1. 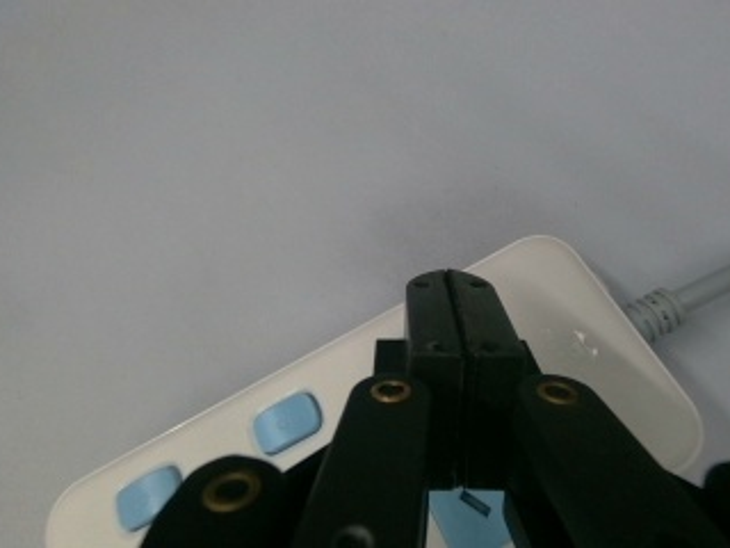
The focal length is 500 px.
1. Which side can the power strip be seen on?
Right
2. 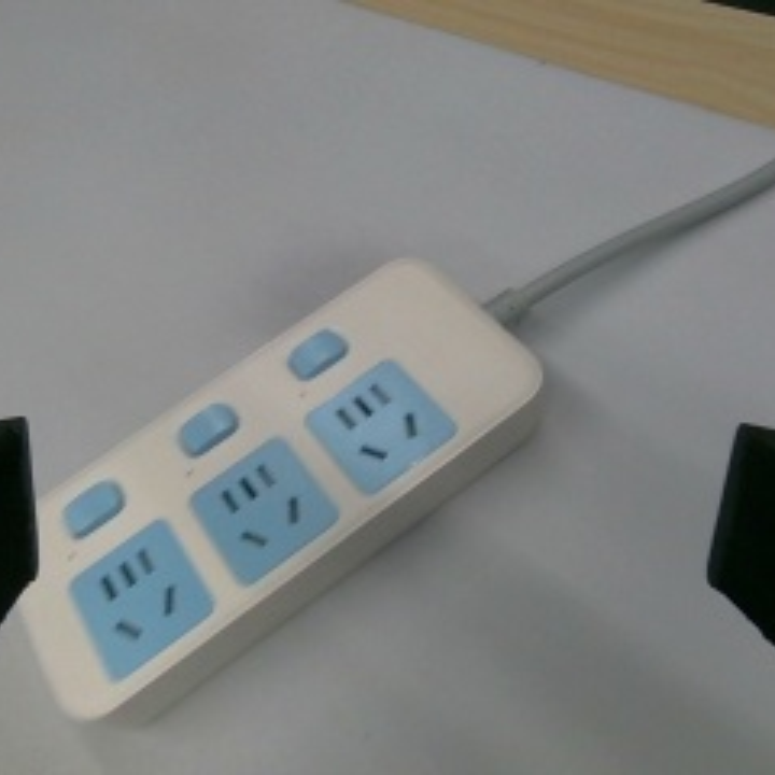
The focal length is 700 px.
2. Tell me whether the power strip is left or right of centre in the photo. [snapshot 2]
Left
